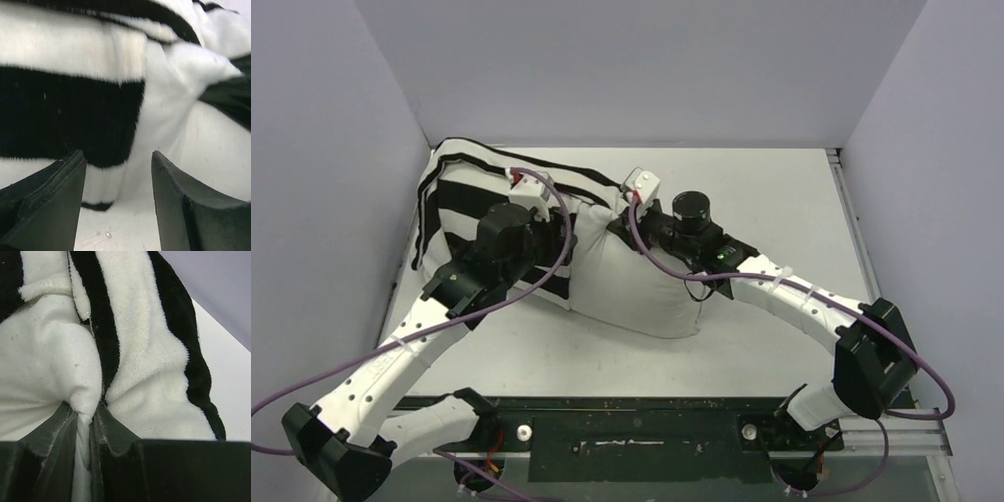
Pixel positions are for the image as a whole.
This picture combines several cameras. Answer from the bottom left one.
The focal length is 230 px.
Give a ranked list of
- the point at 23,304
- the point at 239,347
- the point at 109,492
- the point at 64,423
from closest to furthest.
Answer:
the point at 109,492, the point at 64,423, the point at 23,304, the point at 239,347

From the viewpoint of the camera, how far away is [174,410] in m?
0.140

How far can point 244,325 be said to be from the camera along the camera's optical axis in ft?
1.771

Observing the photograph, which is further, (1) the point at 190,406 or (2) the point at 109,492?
(1) the point at 190,406

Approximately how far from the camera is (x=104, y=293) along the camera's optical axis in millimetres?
129

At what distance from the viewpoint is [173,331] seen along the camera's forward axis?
0.497 ft

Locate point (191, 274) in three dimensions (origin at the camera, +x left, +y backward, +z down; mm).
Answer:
(-157, -579, -248)

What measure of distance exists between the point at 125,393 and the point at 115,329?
0.038m

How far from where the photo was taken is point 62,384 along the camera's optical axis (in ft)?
0.371

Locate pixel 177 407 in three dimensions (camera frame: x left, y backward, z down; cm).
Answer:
(-3.0, -14.1, 1.8)

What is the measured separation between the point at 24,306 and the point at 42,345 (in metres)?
0.031

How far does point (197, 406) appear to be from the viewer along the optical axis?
0.145 m

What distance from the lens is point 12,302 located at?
12.7 centimetres

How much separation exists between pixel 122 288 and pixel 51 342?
0.053m

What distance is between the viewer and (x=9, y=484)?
0.093ft

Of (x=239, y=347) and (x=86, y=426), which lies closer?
(x=86, y=426)

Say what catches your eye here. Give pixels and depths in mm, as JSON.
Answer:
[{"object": "thin black-and-white striped pillowcase", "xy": [150, 355], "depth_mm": 138}]

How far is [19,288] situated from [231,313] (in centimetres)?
52.3
